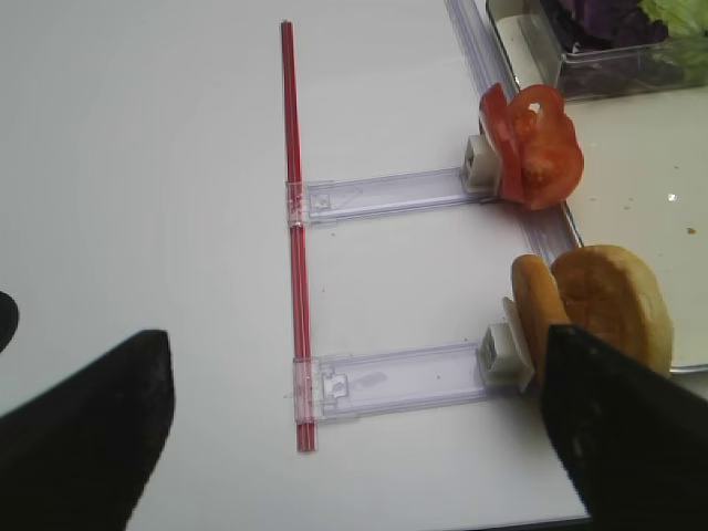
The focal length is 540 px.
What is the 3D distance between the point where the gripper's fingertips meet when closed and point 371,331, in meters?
0.23

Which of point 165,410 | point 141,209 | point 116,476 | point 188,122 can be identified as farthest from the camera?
point 188,122

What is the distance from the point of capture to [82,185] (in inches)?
17.19

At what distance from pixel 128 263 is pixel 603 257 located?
1.022 ft

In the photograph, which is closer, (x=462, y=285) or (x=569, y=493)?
(x=569, y=493)

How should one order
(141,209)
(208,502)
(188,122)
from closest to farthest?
(208,502) < (141,209) < (188,122)

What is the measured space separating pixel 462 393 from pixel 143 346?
0.26m

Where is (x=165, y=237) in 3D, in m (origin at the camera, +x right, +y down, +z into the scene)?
(-0.141, -0.002, 0.403)

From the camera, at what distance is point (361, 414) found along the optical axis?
0.32 meters

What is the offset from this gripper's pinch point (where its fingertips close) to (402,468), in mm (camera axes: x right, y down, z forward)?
(25, 100, 184)

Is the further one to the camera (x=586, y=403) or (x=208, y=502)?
(x=208, y=502)

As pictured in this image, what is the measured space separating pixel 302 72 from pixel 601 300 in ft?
1.07

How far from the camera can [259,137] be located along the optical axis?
1.476 ft

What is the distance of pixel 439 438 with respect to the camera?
0.31 m

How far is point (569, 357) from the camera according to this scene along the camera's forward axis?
0.10 metres

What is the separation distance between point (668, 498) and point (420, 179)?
35.7 cm

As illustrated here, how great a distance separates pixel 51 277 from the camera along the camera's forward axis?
39.2 centimetres

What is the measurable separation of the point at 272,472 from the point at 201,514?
0.04m

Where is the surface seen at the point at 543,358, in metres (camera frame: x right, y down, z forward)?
(0.036, 0.022, 0.103)

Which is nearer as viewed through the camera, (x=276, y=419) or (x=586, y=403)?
(x=586, y=403)

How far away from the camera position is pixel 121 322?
36.8 centimetres

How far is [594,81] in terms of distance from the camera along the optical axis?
43.1cm

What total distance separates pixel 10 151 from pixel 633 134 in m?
0.51

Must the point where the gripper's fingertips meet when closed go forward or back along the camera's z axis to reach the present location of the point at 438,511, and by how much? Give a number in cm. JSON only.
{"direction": "forward", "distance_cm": 17.1}

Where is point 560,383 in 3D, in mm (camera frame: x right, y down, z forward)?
(37, 26, 98)

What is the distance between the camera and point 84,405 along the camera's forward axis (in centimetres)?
8.2

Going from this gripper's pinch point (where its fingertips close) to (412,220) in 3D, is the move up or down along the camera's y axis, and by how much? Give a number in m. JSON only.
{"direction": "up", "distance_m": 0.042}
